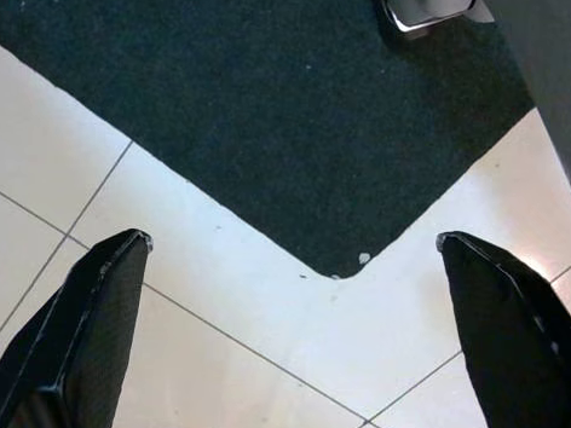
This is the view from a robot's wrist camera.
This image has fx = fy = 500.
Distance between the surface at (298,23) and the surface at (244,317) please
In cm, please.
45.9 centimeters

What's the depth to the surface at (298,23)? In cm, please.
55.5 centimeters

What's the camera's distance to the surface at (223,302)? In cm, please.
76.7 centimeters

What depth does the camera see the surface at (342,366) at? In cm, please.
85.3 centimeters

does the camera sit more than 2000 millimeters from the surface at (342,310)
No

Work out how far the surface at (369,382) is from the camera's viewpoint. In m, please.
0.877 meters

